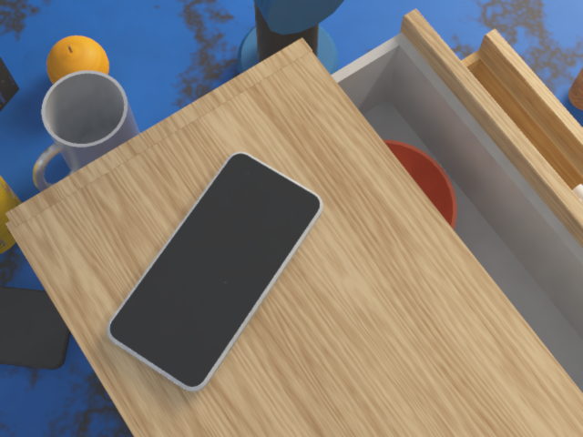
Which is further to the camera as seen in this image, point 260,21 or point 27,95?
point 27,95

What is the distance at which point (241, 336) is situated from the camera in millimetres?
551

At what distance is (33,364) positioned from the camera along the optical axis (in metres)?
0.798

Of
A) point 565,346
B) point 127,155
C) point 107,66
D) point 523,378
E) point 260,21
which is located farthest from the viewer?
point 107,66

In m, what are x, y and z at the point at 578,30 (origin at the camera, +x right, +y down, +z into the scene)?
(0.304, -0.199, 0.929)

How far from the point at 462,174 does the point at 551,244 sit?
0.101 m

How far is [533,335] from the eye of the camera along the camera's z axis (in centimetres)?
55.1

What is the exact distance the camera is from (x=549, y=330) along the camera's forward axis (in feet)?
2.215

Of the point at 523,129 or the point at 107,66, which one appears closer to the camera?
the point at 523,129

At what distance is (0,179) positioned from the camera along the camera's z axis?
30.88 inches

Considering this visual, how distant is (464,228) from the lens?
0.704 m

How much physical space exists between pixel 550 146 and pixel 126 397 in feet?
1.459

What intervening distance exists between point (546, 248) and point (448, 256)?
0.109 m

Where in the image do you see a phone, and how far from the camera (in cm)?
(215,271), 55.7 cm

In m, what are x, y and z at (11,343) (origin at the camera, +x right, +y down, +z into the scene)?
(-0.257, 0.115, 0.805)

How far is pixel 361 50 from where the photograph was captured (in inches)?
36.26

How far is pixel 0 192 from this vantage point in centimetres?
77.8

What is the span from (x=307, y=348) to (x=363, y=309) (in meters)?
0.043
